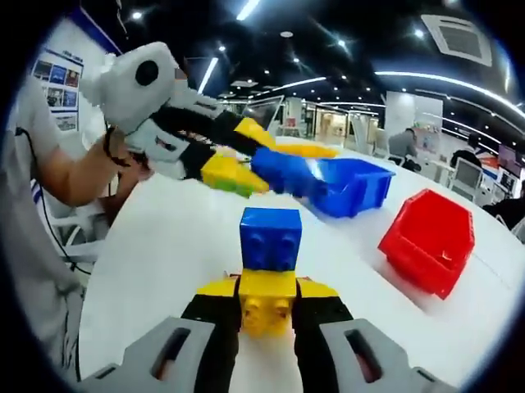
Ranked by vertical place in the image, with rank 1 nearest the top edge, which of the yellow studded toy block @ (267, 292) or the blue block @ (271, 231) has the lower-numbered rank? The blue block
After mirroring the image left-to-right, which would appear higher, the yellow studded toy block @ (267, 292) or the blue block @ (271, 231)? The blue block
